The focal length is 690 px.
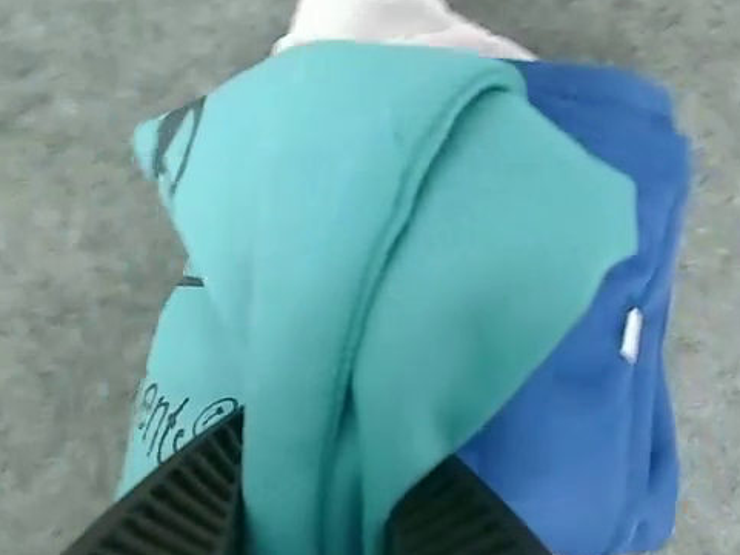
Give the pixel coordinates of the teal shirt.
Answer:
(371, 228)

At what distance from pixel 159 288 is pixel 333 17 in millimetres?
119

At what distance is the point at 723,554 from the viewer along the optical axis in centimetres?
31.2

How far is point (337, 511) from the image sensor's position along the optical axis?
106 millimetres

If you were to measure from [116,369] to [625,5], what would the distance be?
0.257 meters

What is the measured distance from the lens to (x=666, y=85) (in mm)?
306

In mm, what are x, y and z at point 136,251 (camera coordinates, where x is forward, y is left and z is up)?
(260, 87, 10)

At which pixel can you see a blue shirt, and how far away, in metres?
(602, 383), 0.222 metres

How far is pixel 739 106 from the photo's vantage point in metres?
0.313

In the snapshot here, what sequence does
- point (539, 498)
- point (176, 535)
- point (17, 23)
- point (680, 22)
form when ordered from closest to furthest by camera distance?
point (176, 535) → point (539, 498) → point (17, 23) → point (680, 22)

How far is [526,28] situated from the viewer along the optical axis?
292 mm

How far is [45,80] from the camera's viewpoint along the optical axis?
0.254 meters

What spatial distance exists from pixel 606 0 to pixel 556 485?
206 mm

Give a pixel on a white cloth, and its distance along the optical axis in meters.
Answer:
(393, 13), 0.258 meters

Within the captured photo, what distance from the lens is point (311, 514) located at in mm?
104

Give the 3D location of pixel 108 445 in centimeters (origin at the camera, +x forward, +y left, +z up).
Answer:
(25.9, 9.8, -6.3)

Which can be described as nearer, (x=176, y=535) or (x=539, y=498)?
(x=176, y=535)

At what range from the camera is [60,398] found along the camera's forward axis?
0.255 m

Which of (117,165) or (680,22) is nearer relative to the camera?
(117,165)

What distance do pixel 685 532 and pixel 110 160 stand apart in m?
0.289
